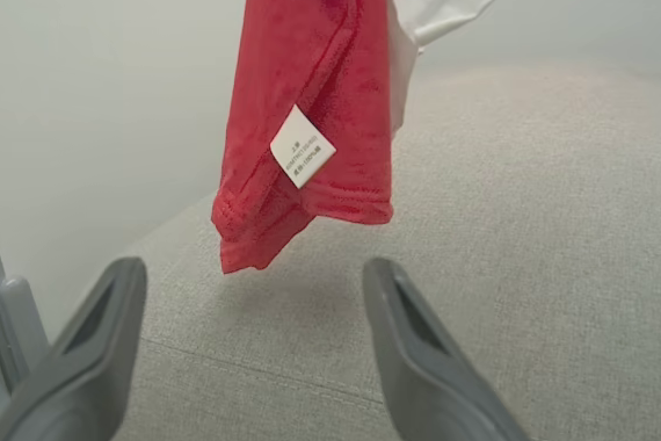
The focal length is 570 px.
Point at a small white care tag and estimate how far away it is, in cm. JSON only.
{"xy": [302, 144], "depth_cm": 26.0}
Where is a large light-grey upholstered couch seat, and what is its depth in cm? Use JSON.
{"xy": [630, 320], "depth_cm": 29.9}
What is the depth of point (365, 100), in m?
0.253
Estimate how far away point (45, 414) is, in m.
0.077
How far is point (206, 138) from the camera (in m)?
1.038
